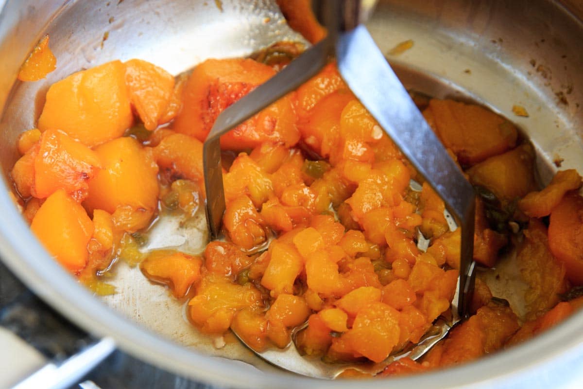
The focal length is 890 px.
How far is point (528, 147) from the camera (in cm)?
31.0
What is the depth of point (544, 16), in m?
0.315
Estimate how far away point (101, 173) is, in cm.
28.3
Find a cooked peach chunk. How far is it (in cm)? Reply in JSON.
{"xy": [225, 93], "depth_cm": 30.1}
